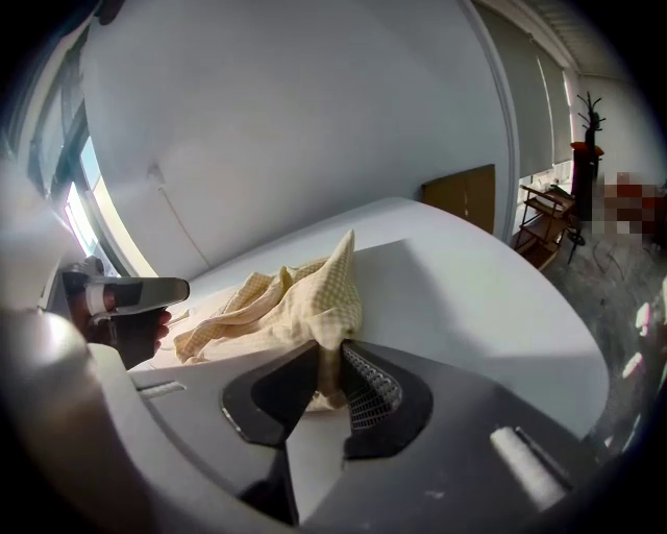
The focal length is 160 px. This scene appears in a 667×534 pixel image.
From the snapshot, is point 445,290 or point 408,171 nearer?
point 445,290

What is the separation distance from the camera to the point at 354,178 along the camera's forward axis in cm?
58.2

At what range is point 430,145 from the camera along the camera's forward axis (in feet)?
1.762

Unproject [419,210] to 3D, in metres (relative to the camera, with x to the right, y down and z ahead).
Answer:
(0.207, -0.129, 0.336)

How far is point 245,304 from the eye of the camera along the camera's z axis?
0.760ft

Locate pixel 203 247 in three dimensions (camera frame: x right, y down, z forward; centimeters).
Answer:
(-60.7, -7.8, 61.8)

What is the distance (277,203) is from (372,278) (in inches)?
20.86

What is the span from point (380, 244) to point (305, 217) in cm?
43.3

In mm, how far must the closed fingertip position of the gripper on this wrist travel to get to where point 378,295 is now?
106

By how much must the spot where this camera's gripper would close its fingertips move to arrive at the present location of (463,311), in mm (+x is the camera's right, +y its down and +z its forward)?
(137, -6, 20)

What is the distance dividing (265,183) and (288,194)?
3.94 inches

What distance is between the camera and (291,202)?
0.594m

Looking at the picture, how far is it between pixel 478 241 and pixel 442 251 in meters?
0.064

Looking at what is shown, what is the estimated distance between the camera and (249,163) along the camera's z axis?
493 millimetres

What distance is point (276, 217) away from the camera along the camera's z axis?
613 mm

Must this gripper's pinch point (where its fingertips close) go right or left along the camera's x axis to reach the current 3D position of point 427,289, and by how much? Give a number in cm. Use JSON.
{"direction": "right", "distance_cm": 11.8}

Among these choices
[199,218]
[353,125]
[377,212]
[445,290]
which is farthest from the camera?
[199,218]

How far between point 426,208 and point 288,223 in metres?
0.510

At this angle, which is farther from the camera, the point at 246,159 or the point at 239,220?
the point at 239,220

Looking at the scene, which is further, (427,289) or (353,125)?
(353,125)

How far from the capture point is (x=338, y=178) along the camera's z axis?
0.574 m

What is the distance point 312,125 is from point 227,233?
552mm

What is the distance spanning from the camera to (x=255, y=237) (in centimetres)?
63.9

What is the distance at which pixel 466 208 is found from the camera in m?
0.683

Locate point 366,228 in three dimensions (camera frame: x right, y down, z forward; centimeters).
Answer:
(7.8, -8.2, 35.7)

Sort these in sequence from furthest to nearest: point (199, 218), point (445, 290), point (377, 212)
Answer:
point (199, 218) > point (377, 212) > point (445, 290)
